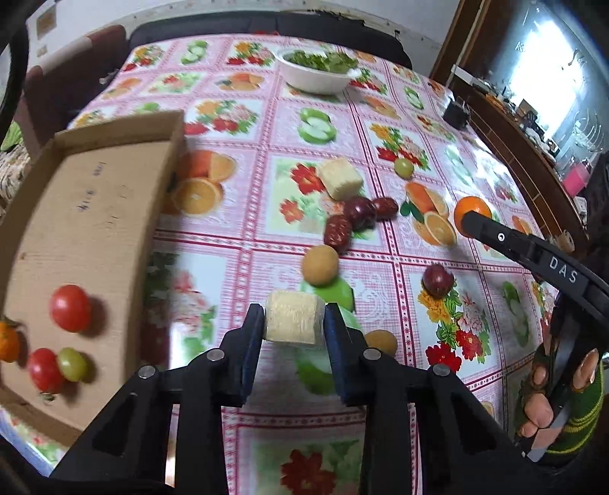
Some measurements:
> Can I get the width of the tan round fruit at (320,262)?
25 mm
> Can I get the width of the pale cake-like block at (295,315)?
27 mm
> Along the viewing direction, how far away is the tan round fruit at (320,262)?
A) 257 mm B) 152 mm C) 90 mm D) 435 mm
B
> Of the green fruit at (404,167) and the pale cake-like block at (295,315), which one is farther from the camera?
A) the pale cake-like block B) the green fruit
B
